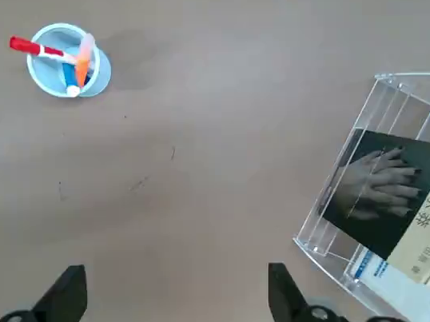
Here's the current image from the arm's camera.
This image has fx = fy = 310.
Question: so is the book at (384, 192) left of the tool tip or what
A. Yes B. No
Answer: B.

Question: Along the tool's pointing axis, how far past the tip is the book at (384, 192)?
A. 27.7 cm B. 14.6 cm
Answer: A.

